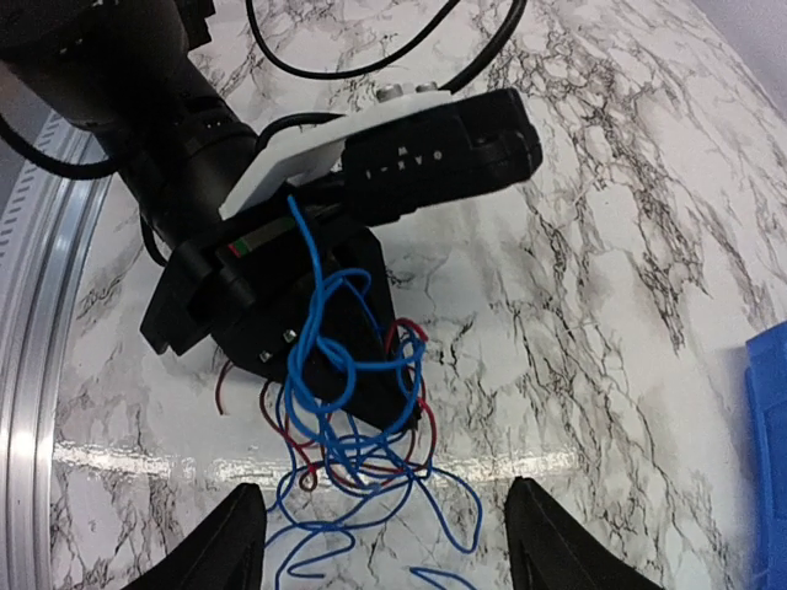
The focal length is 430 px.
Question: whats the distance to the marble at (592, 298) from the gripper fingers
[centimeters] Roughly is fine. Write numbers in words.
Answer: nineteen centimetres

